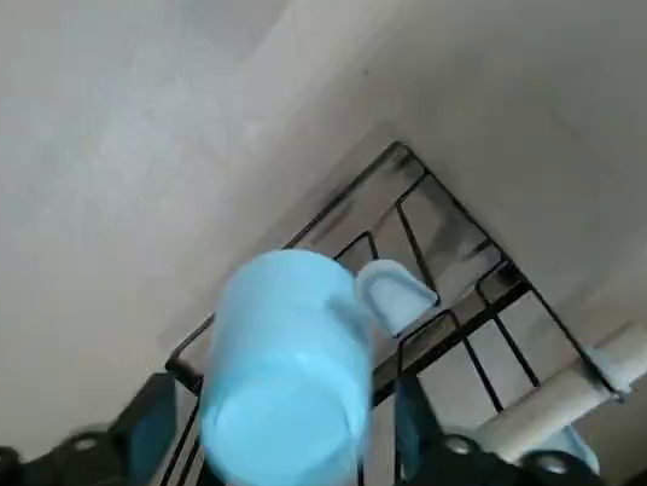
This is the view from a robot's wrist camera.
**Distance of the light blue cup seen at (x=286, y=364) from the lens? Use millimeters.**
145mm.

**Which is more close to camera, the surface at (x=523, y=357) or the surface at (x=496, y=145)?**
The surface at (x=496, y=145).

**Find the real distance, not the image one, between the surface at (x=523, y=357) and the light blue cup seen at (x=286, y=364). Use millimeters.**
258mm.

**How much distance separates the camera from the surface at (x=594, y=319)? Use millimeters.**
335mm.

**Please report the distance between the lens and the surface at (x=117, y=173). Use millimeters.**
298mm.

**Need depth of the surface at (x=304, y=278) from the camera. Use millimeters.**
176mm.

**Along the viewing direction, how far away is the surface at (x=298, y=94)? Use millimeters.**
284mm.

